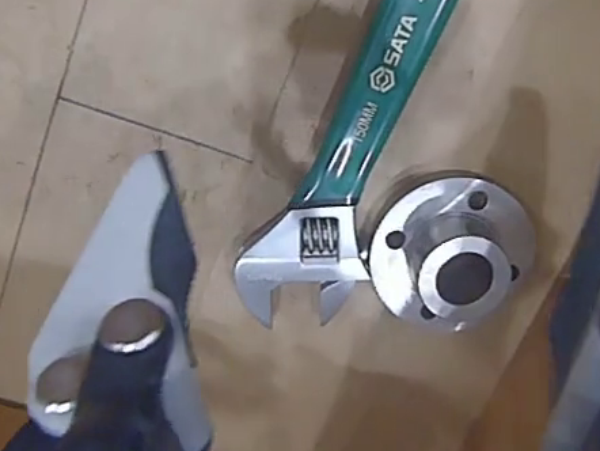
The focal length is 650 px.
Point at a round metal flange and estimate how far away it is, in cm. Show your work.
Position in the image: (451, 245)
Endpoints: (396, 316), (500, 187)
Apparent span = sqrt((500 - 396)**2 + (316 - 187)**2) = 166 px
Actual span ~ 5.6 cm
Depth = focal length * actual span / apparent span = 650 * 5.6 / 166 = 21.9 cm
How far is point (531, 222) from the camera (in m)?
0.223
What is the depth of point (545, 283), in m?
0.231
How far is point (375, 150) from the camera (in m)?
0.204
